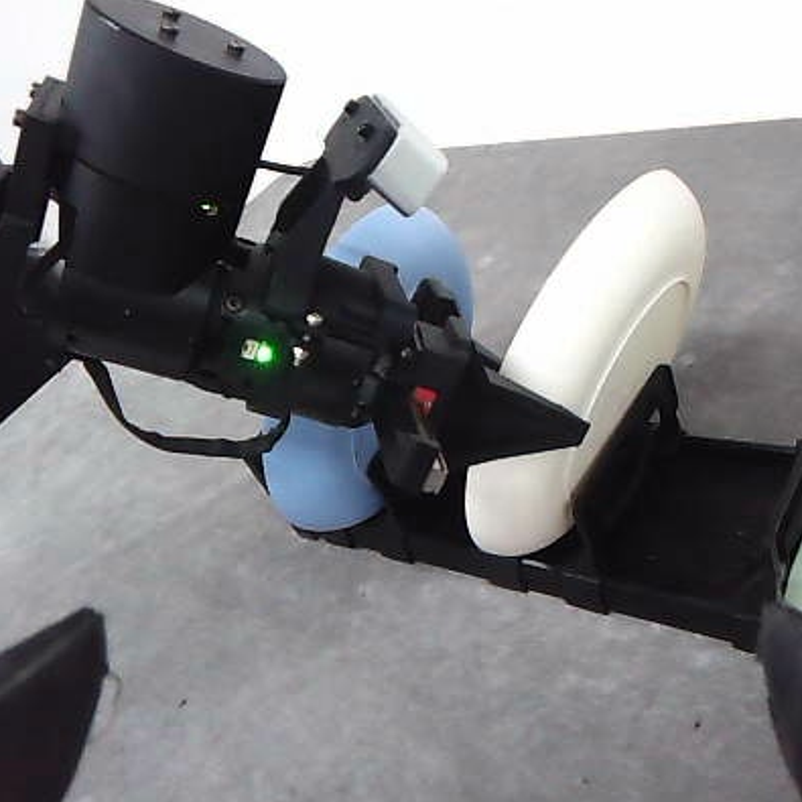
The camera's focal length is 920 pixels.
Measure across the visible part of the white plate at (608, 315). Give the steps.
Actual span ≈ 18.3 cm
Edge pixels: (475, 542), (687, 188)
Span in the image = √((687 − 475)² + (542 − 188)²) = 413 px
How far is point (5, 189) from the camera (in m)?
0.305
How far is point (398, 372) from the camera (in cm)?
34.3
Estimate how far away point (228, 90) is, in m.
0.272
